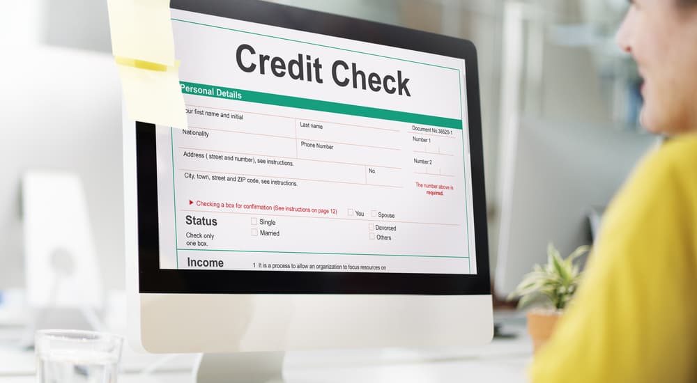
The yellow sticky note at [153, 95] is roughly 7.4 cm across.
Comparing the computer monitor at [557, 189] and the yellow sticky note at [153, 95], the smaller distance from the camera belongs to the yellow sticky note.
